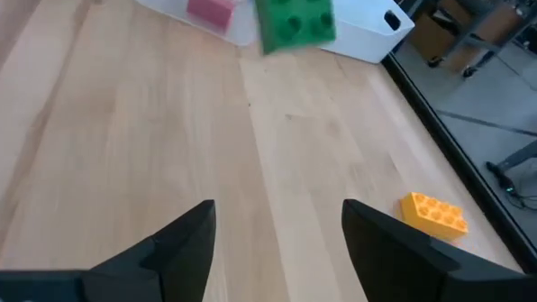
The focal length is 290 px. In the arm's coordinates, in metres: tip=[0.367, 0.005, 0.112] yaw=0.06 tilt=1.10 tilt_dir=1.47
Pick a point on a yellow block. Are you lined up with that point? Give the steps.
Yellow block: pixel (433, 216)
Going straight down, the gripper lands at: (216, 297)
Gap right in the image ~ 0.209 m
Gap up in the image ~ 0.090 m
Image right, in the arm's axes = (cos(yaw), sin(yaw)) = (cos(0.06), sin(0.06)) = (0.998, 0.060)
Image up, in the arm's axes = (-sin(yaw), cos(yaw)) = (-0.060, 0.998)
Move = gap right * image right + gap up * image up = 0.209 * (0.998, 0.060) + 0.090 * (-0.060, 0.998) = (0.203, 0.102) m
New position = tip + move = (0.367, 0.005) + (0.203, 0.102) = (0.570, 0.107) m
Distance to move = sqrt(0.203**2 + 0.102**2) = 0.227 m
Lined up (within 0.02 m)? 0.227 >= 0.02, so no
